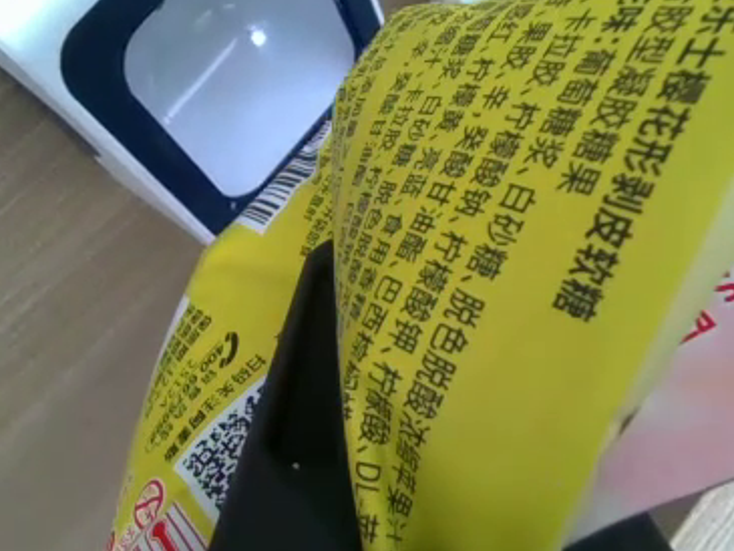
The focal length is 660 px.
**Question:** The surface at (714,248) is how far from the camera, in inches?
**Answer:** 2.2 in

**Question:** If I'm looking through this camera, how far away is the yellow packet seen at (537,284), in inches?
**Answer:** 2.4 in

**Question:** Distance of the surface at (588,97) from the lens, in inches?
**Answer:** 2.6 in

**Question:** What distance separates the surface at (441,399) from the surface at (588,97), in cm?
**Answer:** 3.3 cm

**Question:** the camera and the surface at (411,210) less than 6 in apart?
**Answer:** yes

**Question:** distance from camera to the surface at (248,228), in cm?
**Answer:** 13.5 cm

